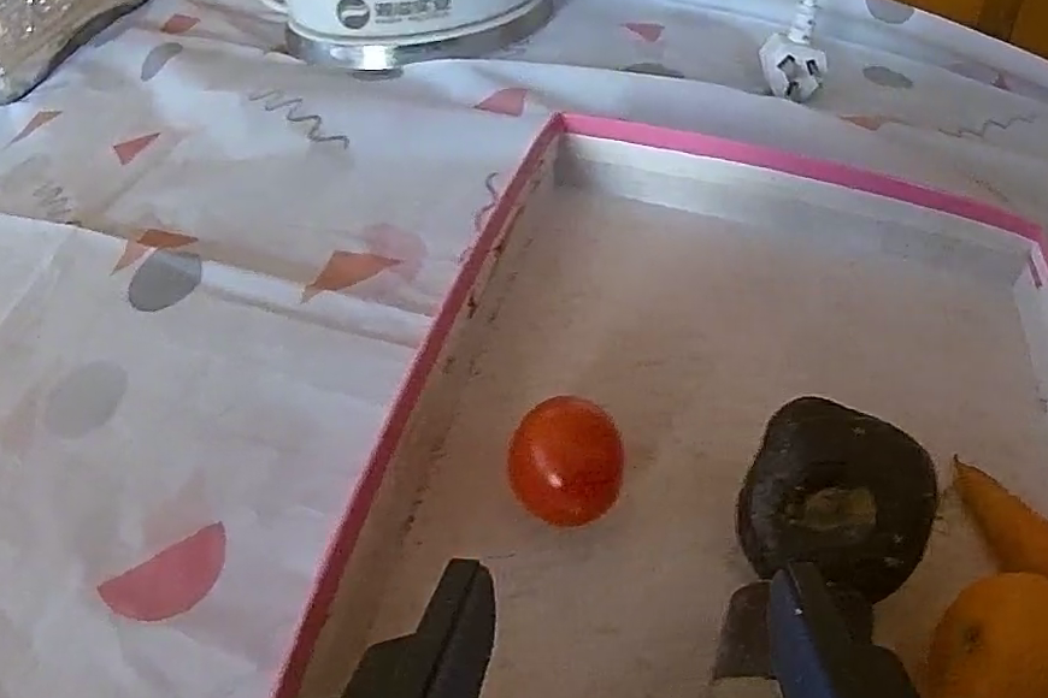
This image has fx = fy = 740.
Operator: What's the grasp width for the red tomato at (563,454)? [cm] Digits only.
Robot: 2.5
